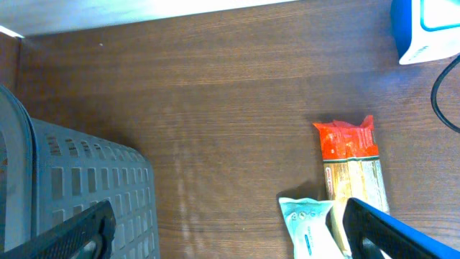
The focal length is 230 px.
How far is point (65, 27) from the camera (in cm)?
51.6
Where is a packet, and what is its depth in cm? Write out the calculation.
Pixel: (353, 177)
Endpoints: (327, 190), (382, 180)
Size in pixels = √((382 - 327)² + (190 - 180)²) = 56 px
Physical size ≈ 8.0 cm
Distance from the camera = focal length · physical size / size in pixels = 230 · 8.0 / 56 = 32.9 cm
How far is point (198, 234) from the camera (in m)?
0.413
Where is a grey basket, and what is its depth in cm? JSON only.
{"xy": [91, 170], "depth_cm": 26.1}
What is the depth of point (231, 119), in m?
0.431
